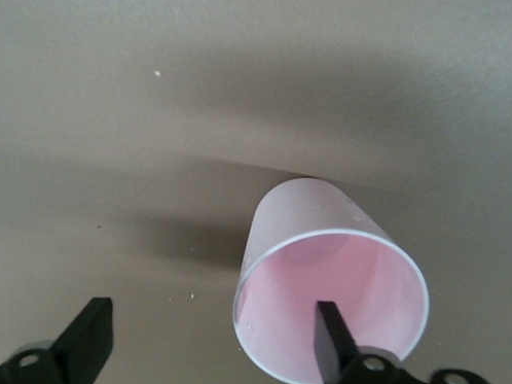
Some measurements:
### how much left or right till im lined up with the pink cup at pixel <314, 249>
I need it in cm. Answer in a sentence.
The left/right displacement of the pink cup at pixel <314, 249> relative to the tool tip is 6 centimeters to the right.

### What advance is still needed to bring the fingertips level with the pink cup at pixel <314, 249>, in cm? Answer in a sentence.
The approach-axis offset between the TCP and the pink cup at pixel <314, 249> is 8 centimeters.

